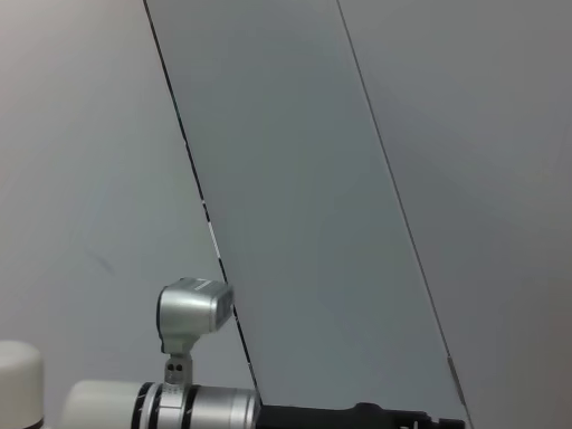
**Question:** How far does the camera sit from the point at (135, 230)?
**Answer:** 0.960 meters.

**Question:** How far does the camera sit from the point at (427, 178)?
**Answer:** 0.641 meters.

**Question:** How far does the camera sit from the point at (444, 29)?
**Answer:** 0.595 meters.

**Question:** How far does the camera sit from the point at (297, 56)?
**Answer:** 0.766 meters.

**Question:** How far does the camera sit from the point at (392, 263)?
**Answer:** 0.701 meters.

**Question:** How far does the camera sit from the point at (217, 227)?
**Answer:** 1.012 meters.

